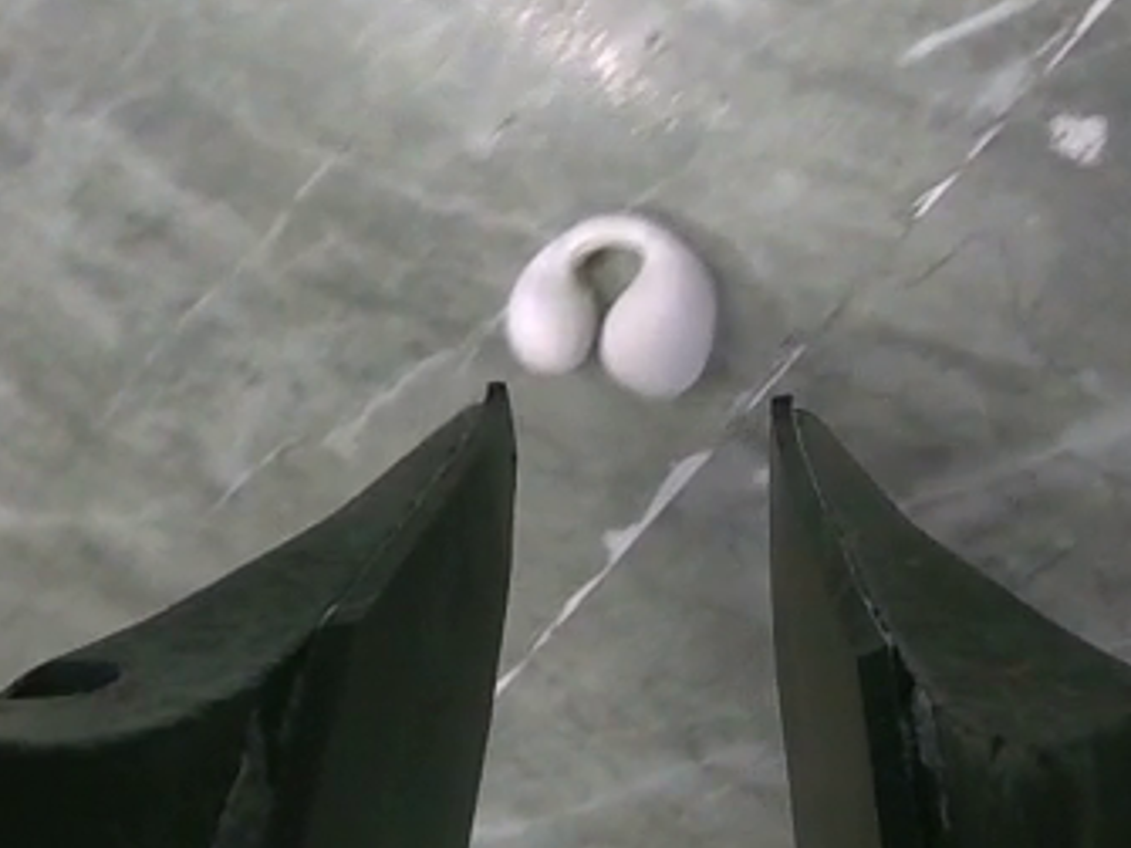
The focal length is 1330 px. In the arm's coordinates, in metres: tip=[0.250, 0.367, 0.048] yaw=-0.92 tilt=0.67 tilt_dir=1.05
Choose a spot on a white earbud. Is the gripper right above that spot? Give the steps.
White earbud: pixel (663, 322)
Where the gripper would land: (695, 373)
Offset right in the image ≈ -0.004 m
Offset up in the image ≈ 0.007 m
Image right, in the arm's axes = (cos(yaw), sin(yaw)) = (cos(-0.92), sin(-0.92)) = (0.606, -0.796)
Image up, in the arm's axes = (-sin(yaw), cos(yaw)) = (0.796, 0.606)
Move = offset right * image right + offset up * image up = -0.004 * (0.606, -0.796) + 0.007 * (0.796, 0.606) = (0.003, 0.007) m
New position = tip + move = (0.250, 0.367) + (0.003, 0.007) = (0.253, 0.374) m
Length of the move = sqrt(0.003^2 + 0.007^2) = 0.008 m
Lined up (within 0.02 m)? 0.008 < 0.02, so yes
